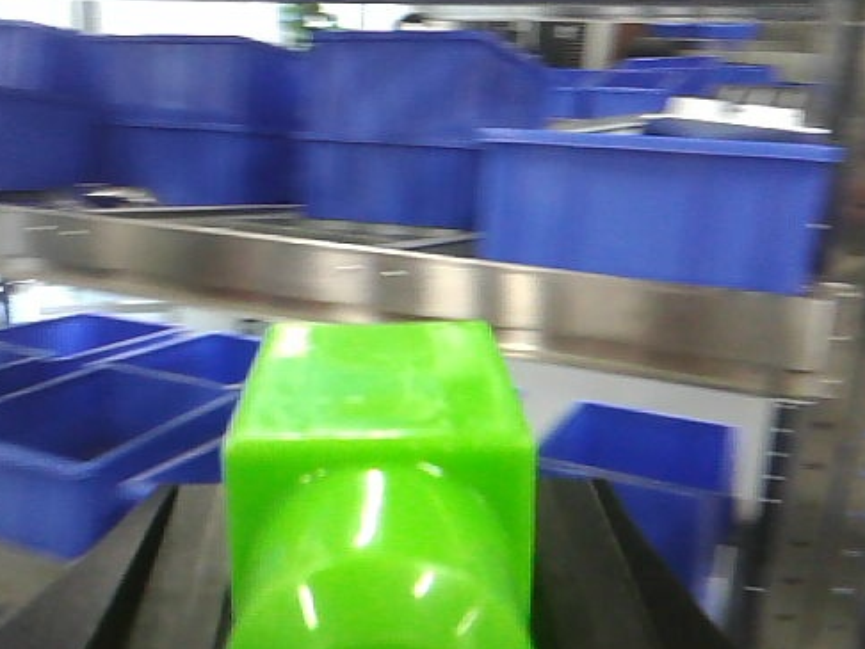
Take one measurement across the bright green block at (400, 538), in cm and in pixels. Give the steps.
Physical span ≈ 3.1 cm
Opposite edges: (228, 538), (534, 538)
Span in the image = 534 - 228 = 306 px
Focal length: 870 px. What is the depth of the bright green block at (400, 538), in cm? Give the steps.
Distance from the camera = focal length * physical span / span in the image = 870 * 3.1 / 306 = 8.8 cm
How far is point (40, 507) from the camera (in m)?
1.130
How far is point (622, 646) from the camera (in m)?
0.084
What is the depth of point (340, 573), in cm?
7.7
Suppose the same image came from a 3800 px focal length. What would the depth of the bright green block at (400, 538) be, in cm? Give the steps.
Distance from the camera = focal length * physical span / span in the image = 3800 * 3.1 / 306 = 38.5 cm
